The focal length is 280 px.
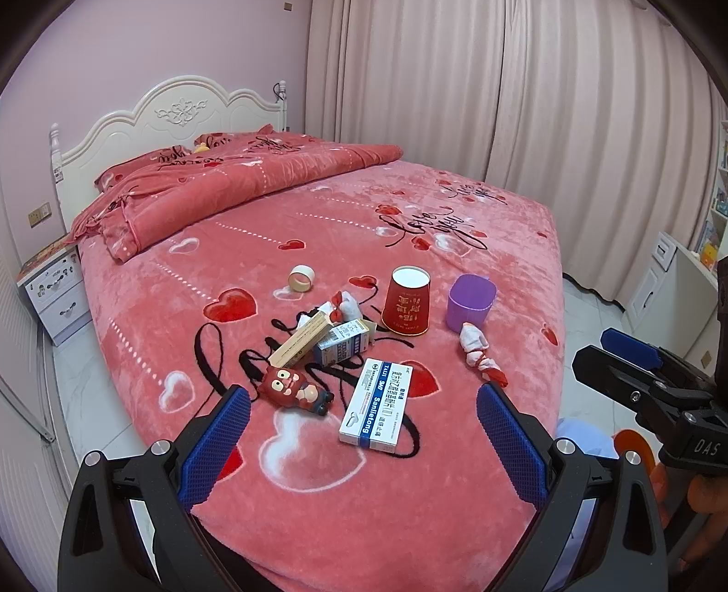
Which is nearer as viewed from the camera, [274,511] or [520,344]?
[274,511]

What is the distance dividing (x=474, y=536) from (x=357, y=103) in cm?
242.3

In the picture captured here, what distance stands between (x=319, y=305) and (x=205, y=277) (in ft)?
0.821

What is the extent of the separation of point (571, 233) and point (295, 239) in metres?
1.813

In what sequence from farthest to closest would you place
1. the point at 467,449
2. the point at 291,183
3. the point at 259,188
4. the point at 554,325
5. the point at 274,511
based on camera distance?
1. the point at 291,183
2. the point at 259,188
3. the point at 554,325
4. the point at 467,449
5. the point at 274,511

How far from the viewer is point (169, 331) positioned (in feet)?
1.196

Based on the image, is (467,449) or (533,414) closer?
(467,449)

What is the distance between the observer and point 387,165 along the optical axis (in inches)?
59.24

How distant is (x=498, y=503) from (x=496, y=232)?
767 mm

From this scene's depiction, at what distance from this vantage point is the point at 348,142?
2065mm

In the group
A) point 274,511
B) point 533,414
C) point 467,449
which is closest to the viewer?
point 274,511

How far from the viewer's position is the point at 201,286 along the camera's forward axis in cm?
46.7

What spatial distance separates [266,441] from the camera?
24.6cm

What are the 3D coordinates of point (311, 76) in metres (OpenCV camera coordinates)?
(-0.441, -1.920, 1.879)

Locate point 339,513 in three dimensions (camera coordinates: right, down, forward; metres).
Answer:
(-0.021, 0.187, 0.192)

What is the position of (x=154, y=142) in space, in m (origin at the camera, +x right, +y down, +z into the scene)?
(-1.337, -1.017, 1.242)

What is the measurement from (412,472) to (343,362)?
0.541 ft

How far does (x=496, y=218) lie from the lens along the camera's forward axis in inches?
35.78

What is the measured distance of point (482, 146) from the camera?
5.125ft

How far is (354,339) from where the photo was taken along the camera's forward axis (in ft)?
1.133

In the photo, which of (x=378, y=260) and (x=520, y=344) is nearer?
(x=520, y=344)

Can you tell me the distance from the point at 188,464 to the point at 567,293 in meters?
2.052

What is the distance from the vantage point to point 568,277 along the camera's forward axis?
5.615ft
